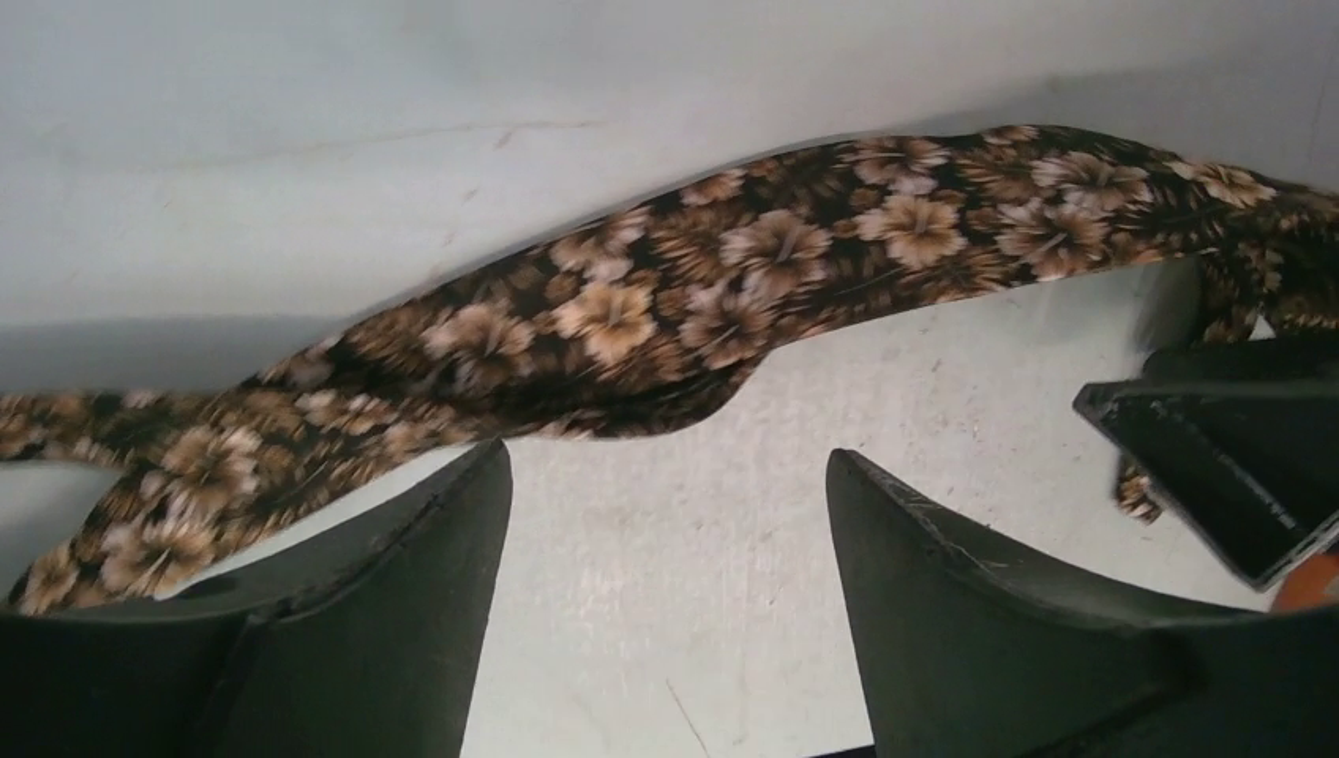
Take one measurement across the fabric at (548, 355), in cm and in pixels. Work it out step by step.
Physical size ≈ 38.0 cm
Endpoints: (81, 461), (1299, 186)
Size in the image = √((1299 − 81)² + (461 − 186)²) = 1249 px
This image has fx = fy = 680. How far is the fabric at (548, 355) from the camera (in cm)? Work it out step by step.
Depth = focal length × physical size / size in the image = 680 × 38.0 / 1249 = 20.7 cm
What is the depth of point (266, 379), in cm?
21.0
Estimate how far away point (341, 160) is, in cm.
19.2
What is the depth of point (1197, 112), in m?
0.24
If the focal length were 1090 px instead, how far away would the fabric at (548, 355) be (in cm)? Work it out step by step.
Depth = focal length × physical size / size in the image = 1090 × 38.0 / 1249 = 33.2 cm
